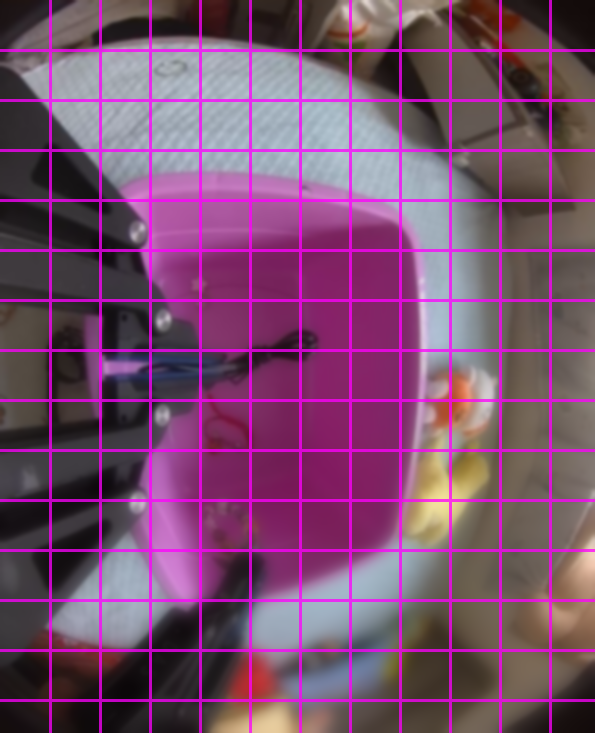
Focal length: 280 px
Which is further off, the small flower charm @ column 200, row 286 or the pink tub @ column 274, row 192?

the small flower charm

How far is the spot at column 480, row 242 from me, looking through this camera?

53.2 cm

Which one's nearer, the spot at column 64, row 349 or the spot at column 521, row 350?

the spot at column 64, row 349

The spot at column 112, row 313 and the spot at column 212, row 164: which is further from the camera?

the spot at column 212, row 164

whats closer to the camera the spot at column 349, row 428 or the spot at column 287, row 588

the spot at column 287, row 588

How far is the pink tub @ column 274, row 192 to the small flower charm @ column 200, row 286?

18.9 cm

